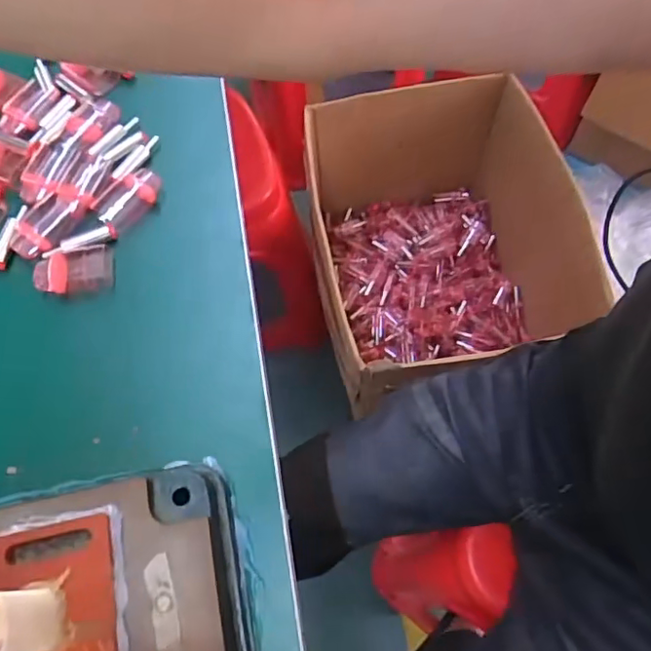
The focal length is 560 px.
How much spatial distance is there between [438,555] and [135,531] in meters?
0.447

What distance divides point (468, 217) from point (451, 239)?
2.60 inches

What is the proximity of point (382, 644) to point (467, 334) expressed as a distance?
23.18 inches

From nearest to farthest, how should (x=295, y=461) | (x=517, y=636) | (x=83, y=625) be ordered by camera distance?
(x=83, y=625) < (x=517, y=636) < (x=295, y=461)

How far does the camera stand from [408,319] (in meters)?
1.101

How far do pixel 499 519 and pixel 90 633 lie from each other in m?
0.410

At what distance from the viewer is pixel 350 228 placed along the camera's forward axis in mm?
1188

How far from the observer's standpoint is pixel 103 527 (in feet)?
1.088

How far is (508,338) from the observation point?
3.573 feet

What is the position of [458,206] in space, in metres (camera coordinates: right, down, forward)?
(0.283, -0.254, 1.184)

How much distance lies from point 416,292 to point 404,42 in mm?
956

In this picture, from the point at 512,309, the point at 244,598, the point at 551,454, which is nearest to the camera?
the point at 244,598

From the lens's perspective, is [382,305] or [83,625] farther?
[382,305]

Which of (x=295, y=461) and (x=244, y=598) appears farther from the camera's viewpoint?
(x=295, y=461)

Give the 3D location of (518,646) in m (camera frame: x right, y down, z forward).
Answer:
(0.163, 0.271, 0.470)

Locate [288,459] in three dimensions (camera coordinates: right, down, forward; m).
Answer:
(-0.040, 0.146, 0.608)

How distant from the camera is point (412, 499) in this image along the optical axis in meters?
0.559

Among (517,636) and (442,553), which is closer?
(517,636)

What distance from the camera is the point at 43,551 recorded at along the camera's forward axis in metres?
0.334

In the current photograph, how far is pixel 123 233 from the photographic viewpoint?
49.3 cm

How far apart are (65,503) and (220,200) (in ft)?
0.944

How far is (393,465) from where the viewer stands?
552mm

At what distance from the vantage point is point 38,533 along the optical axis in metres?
0.330
